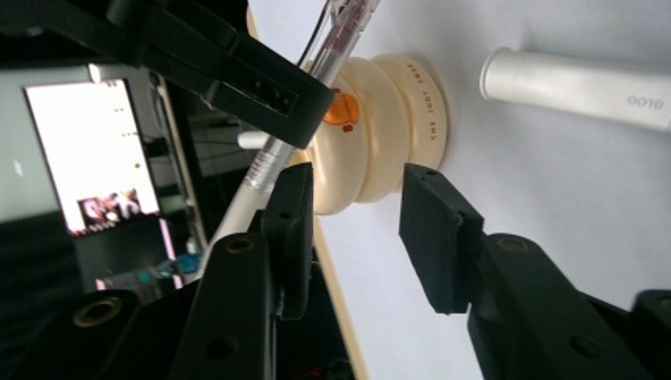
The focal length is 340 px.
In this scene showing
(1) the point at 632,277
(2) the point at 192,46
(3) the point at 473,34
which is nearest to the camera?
(2) the point at 192,46

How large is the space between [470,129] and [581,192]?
0.244ft

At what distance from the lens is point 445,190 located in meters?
0.09

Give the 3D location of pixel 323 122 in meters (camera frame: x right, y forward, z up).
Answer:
(-0.007, 0.193, 0.038)

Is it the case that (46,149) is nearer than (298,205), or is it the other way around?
(298,205)

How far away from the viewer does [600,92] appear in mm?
139

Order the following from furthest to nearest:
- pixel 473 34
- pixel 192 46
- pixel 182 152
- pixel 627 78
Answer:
pixel 182 152 → pixel 473 34 → pixel 627 78 → pixel 192 46

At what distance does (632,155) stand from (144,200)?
4.744 feet

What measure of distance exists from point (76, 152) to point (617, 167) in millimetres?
1506

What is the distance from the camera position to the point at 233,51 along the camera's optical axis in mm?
92

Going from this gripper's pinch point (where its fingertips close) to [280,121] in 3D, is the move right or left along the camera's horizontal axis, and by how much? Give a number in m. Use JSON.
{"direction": "left", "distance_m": 0.028}

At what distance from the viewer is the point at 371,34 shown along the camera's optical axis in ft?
0.93

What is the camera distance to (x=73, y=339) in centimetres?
5.4

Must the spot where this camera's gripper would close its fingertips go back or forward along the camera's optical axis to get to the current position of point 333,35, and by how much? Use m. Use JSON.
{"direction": "forward", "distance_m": 0.020}

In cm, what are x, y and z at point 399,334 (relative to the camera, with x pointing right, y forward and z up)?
(7.3, 39.2, -16.5)

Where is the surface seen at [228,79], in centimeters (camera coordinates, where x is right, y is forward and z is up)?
(-3.1, 10.0, 3.2)

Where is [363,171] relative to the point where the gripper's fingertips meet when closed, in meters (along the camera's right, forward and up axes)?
(0.007, 0.098, 0.013)

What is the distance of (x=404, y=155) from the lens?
0.22 metres

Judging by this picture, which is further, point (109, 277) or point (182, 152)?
point (109, 277)

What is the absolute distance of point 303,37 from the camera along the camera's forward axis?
38.6cm

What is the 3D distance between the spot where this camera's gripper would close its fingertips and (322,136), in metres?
0.09

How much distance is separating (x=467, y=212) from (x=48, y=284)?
89.01 inches

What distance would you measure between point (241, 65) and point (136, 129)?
1.43m

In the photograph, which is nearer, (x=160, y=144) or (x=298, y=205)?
(x=298, y=205)

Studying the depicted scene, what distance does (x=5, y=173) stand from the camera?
167.8 cm

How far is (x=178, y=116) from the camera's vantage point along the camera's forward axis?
110.0cm

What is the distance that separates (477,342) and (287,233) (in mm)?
47
